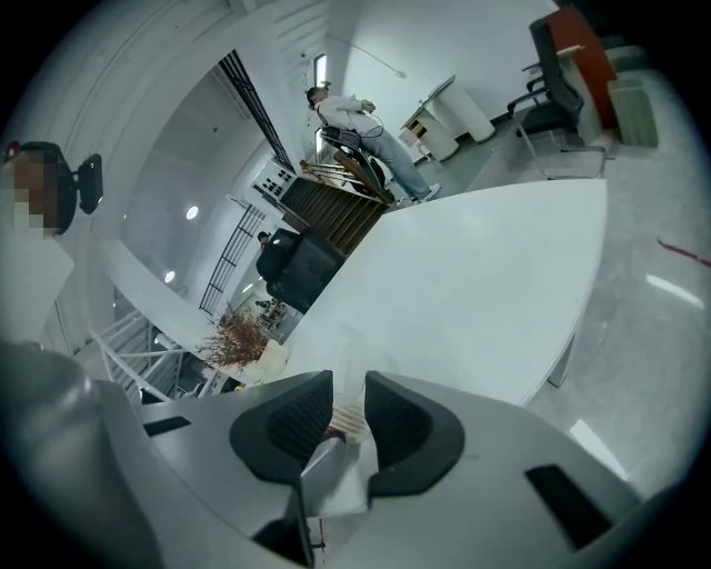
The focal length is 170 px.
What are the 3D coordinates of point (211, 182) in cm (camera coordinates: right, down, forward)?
(-459.4, -343.5, 394.4)

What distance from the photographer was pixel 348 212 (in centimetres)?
301.7

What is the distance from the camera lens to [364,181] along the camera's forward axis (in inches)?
95.66

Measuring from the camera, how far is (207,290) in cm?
545.4

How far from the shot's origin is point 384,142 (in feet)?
4.026

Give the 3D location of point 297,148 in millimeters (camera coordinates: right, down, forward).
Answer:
(-1301, -3245, 3119)

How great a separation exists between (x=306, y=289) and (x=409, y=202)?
5.508 ft

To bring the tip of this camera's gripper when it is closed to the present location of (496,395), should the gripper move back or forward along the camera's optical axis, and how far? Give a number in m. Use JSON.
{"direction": "back", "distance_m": 0.026}

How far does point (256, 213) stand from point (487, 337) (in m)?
6.719

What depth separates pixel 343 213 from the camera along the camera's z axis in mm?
3090

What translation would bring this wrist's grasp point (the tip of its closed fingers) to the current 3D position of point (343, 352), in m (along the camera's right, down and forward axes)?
(-0.009, 0.055, 0.167)

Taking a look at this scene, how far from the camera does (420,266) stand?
0.238 m

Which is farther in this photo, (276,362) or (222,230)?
(222,230)

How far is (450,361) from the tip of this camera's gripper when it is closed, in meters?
0.091

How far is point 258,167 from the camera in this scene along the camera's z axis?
5175 millimetres

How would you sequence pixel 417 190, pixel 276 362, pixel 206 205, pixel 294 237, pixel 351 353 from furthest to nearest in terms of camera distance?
pixel 206 205 → pixel 417 190 → pixel 294 237 → pixel 276 362 → pixel 351 353

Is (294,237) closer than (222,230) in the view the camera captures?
Yes

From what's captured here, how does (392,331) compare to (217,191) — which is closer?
(392,331)

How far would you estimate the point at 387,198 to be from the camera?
8.143 feet

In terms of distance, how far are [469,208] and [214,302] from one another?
797.4 cm

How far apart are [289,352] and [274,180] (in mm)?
7427

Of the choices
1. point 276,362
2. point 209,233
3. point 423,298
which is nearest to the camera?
point 423,298

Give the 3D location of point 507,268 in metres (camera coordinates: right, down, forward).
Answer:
(0.137, -0.018, 0.119)

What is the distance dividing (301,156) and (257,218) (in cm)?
283.6

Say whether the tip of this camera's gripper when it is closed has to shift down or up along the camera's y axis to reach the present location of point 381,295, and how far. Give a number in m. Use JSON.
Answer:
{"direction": "up", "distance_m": 0.042}

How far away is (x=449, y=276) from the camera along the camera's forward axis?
7.04 inches

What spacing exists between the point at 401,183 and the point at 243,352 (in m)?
1.871
